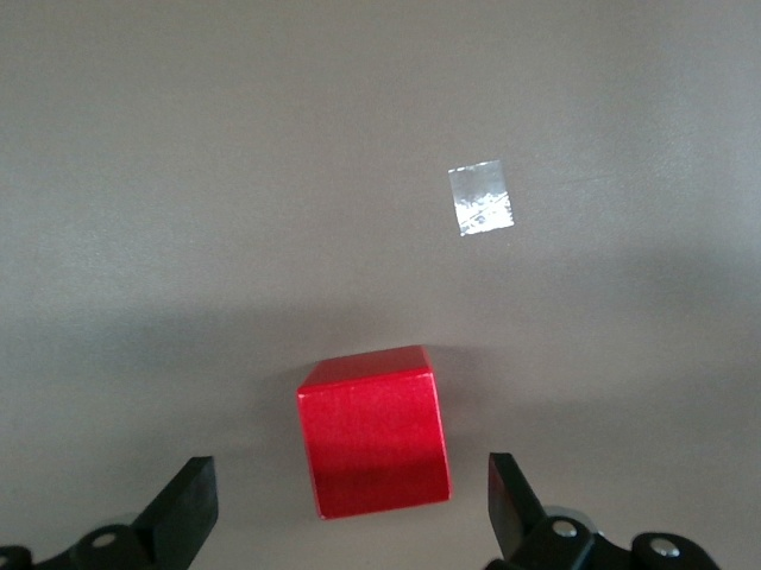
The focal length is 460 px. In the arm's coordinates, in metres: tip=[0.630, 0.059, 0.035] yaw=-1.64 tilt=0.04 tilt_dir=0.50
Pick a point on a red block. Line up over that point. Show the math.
Red block: pixel (375, 429)
Spot straight below the gripper: (355, 464)
Error right in the image ~ 0.008 m
Error up in the image ~ 0.013 m
Image right, in the arm's axes = (cos(yaw), sin(yaw)) = (cos(-1.64), sin(-1.64)) = (-0.069, -0.998)
Image up, in the arm's axes = (-sin(yaw), cos(yaw)) = (0.998, -0.069)
Move = error right * image right + error up * image up = 0.008 * (-0.069, -0.998) + 0.013 * (0.998, -0.069) = (0.012, -0.009) m
Target = tip + move = (0.630, 0.059) + (0.012, -0.009) = (0.642, 0.050) m
Length of the move = sqrt(0.012**2 + (-0.009)**2) = 0.015 m
Lined up to begin with (within 0.02 m)? 0.015 < 0.02, so yes
